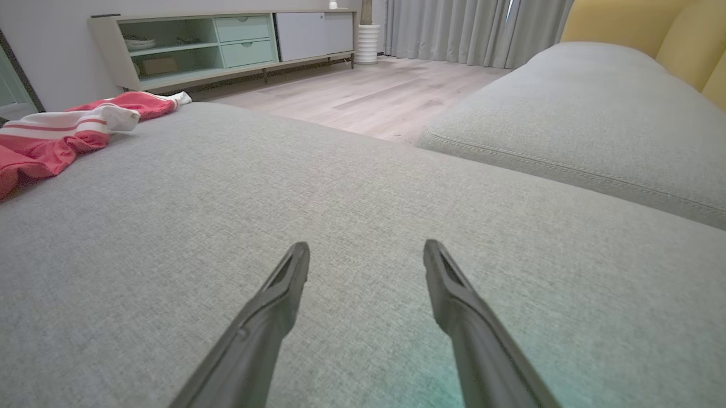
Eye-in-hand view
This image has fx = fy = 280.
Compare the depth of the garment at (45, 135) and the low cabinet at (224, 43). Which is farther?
low cabinet
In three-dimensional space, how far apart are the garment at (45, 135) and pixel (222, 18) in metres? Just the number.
2.00
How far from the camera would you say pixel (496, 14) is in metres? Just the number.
2.97
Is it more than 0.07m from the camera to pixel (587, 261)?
Yep
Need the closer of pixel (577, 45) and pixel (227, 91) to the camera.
pixel (577, 45)
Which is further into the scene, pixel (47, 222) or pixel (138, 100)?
pixel (138, 100)
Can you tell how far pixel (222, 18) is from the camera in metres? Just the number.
1.85
